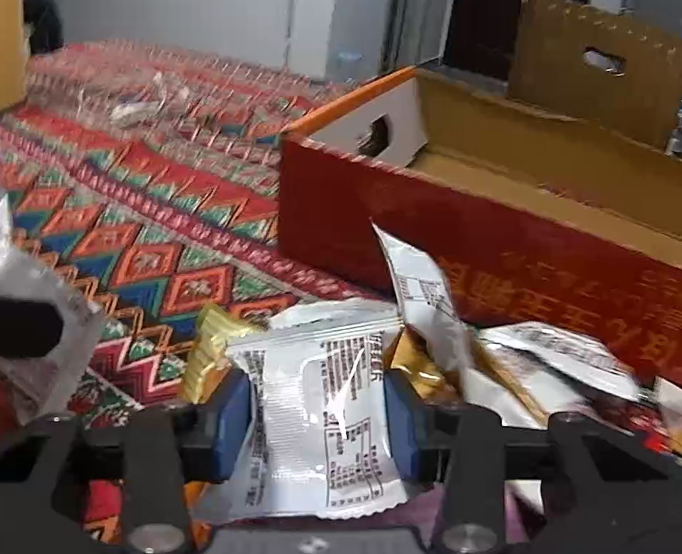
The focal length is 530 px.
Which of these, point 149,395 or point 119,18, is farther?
point 119,18

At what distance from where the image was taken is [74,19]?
3.168 m

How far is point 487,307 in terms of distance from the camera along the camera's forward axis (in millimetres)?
253

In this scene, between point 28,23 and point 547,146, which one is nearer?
point 547,146

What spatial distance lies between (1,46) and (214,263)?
347 mm

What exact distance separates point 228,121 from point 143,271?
9.07 inches

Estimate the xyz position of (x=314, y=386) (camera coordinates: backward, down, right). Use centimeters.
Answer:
(-13.7, 2.9, -0.7)

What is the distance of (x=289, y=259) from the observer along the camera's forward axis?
0.283 meters

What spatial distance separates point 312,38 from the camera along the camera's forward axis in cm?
256.6

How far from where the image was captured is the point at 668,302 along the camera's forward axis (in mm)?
207

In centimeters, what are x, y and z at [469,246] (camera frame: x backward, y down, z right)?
(-24.2, -1.4, 6.0)

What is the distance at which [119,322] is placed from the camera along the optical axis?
0.223 meters

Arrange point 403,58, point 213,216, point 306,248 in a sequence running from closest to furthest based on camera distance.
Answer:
1. point 306,248
2. point 213,216
3. point 403,58

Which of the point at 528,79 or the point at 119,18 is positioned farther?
the point at 119,18

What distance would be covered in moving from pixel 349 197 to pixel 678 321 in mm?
168

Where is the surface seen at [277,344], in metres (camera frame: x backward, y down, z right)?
(-0.148, 0.019, -0.018)

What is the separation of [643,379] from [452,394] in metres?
0.123

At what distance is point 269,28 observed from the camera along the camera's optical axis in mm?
2625

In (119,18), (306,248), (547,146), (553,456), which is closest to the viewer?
(553,456)

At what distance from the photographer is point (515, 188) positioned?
0.414m

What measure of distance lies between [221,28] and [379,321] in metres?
3.030

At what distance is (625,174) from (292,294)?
29.8 centimetres

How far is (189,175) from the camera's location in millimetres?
348
